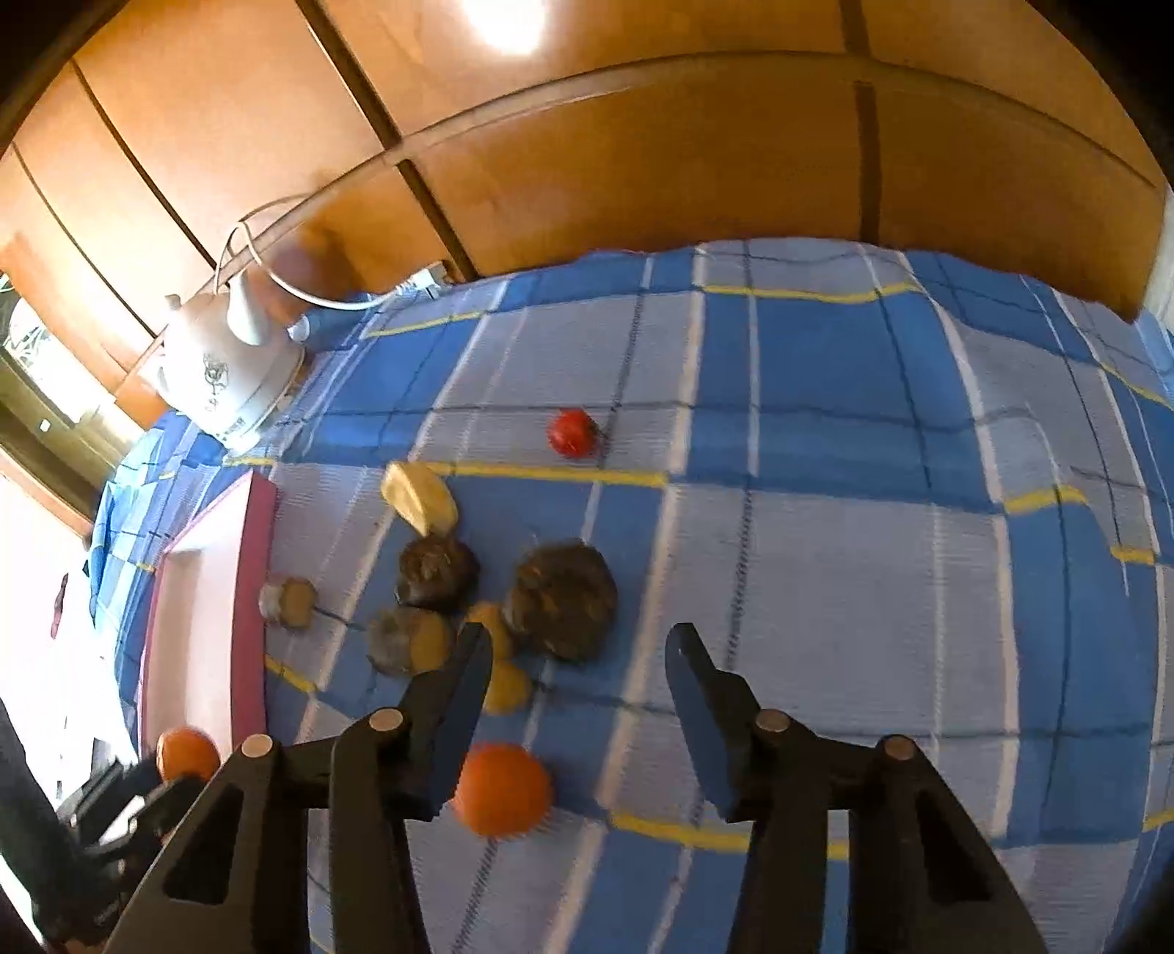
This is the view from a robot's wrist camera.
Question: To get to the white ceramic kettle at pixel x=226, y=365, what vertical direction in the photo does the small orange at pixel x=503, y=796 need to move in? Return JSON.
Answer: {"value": "up"}

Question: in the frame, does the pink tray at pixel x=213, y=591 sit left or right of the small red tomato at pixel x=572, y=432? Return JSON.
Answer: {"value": "left"}

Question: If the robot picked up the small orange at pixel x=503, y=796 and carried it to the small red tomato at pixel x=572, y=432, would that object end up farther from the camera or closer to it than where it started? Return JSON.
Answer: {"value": "farther"}

